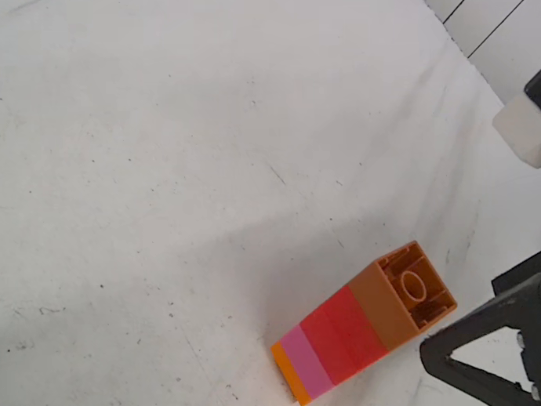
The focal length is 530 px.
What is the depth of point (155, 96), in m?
0.321
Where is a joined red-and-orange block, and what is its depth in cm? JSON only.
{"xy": [393, 299], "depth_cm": 20.9}
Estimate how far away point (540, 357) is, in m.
0.206
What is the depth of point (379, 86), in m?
0.470
